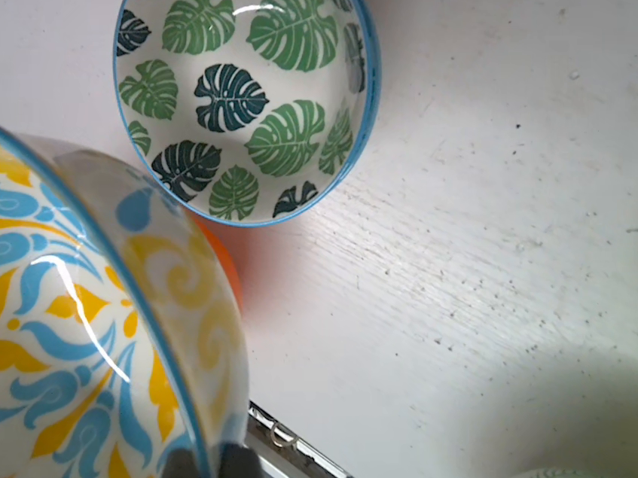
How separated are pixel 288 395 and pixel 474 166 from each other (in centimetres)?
17.5

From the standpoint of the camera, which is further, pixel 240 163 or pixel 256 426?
pixel 256 426

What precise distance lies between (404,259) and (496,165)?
0.06 metres

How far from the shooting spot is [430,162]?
0.26 meters

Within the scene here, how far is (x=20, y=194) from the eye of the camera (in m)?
0.12

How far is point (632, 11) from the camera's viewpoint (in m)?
0.22

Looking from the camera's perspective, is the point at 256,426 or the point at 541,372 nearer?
the point at 541,372

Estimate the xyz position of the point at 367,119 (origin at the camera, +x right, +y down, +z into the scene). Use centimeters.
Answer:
(1.6, -4.3, 19.8)

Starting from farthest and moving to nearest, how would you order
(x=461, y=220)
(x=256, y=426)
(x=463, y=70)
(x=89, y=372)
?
(x=256, y=426) > (x=461, y=220) > (x=463, y=70) > (x=89, y=372)

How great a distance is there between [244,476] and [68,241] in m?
0.09

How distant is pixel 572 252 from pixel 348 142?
0.384ft

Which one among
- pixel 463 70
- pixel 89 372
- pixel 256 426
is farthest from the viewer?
pixel 256 426

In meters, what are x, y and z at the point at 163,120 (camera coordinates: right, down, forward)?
(-0.078, -0.055, 0.239)

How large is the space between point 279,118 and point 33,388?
0.16 m

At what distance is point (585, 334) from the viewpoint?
0.875 feet

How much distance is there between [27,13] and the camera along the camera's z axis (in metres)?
0.30

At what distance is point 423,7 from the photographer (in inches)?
9.30

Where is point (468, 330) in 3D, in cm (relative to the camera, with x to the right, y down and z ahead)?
(7.1, 4.1, 28.4)

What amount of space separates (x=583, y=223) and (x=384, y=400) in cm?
13.6

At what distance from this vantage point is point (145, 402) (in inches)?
5.84

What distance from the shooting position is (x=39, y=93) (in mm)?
322

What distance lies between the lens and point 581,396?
27.8cm

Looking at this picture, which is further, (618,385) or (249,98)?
(618,385)
